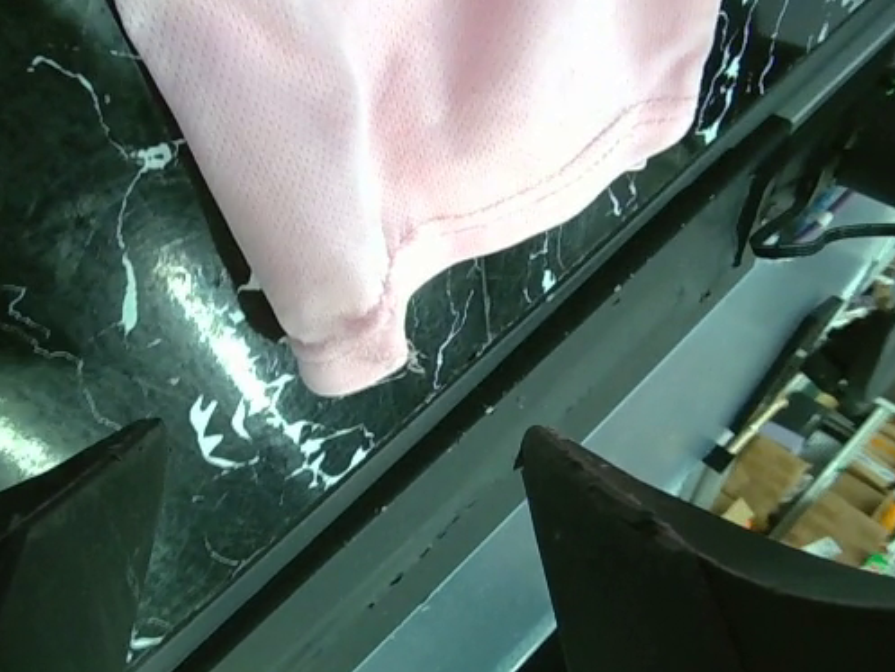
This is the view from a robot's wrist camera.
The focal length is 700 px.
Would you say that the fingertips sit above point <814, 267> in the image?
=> no
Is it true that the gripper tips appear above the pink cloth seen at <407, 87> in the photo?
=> no
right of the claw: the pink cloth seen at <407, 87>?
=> yes
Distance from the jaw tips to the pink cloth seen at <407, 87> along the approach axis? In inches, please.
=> 2.2
